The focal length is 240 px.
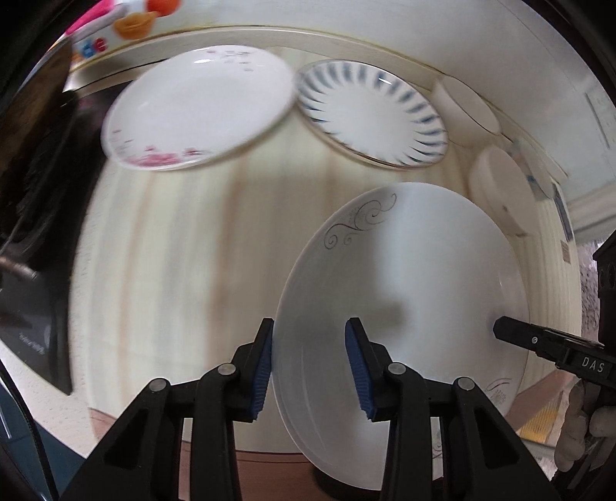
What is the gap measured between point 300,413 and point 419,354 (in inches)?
3.75

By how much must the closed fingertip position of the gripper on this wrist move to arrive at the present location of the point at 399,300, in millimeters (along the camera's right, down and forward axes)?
(60, -9, 16)

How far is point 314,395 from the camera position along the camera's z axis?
0.107 metres

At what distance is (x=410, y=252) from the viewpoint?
0.145m

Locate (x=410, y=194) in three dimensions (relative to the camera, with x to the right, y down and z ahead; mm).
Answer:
(61, -41, 129)

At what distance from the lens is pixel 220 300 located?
16.3 centimetres

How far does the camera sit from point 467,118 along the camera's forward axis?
0.203 m

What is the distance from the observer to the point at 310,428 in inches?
3.77

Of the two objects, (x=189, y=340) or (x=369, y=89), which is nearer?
(x=189, y=340)

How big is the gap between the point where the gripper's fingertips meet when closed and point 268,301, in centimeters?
4.9

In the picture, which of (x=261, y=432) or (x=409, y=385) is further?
(x=261, y=432)

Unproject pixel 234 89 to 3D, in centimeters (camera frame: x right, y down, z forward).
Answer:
(-8.6, -19.8, 20.7)

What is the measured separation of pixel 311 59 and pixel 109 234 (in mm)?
327

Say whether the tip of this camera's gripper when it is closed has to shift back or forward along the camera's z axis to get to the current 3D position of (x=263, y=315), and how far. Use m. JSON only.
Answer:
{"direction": "forward", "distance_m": 0.036}

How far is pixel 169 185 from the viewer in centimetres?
17.2

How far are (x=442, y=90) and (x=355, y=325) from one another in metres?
0.308

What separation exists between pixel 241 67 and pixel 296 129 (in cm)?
14.0

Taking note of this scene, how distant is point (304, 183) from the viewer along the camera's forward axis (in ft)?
0.636

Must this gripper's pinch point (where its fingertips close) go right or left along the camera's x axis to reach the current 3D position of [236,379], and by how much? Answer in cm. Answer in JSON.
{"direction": "left", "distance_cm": 2.4}

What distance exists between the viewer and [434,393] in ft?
0.204

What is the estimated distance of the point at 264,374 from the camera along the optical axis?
0.270ft

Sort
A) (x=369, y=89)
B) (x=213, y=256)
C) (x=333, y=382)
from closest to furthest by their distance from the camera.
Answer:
(x=333, y=382)
(x=213, y=256)
(x=369, y=89)

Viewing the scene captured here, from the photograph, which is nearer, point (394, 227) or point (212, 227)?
point (394, 227)

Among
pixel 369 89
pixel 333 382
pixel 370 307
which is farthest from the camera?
pixel 369 89

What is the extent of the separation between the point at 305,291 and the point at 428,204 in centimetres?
9.5

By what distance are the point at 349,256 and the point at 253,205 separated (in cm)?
9.5

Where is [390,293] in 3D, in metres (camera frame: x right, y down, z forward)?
(0.053, 0.020, 0.146)
